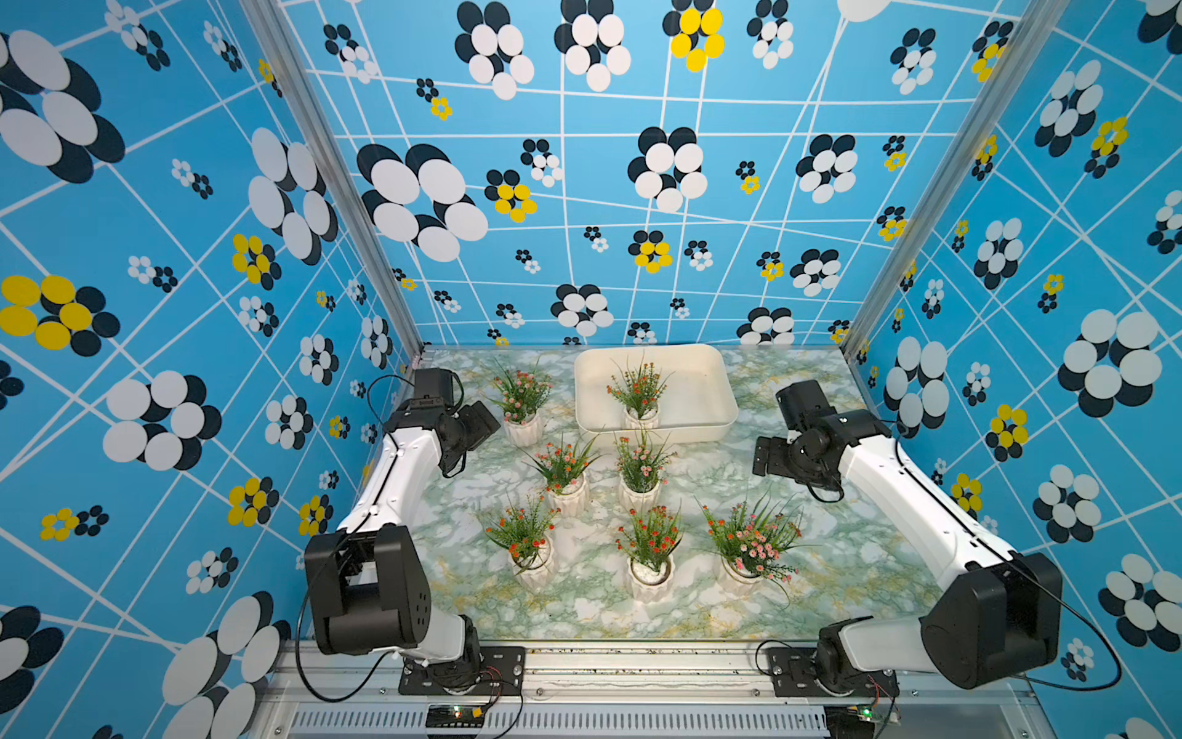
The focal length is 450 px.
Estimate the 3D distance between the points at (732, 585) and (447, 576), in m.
0.525
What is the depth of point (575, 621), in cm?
80.7
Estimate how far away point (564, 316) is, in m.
1.201
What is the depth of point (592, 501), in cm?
94.7
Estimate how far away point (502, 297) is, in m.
1.150
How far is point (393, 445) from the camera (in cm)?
56.8
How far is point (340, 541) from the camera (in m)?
0.440
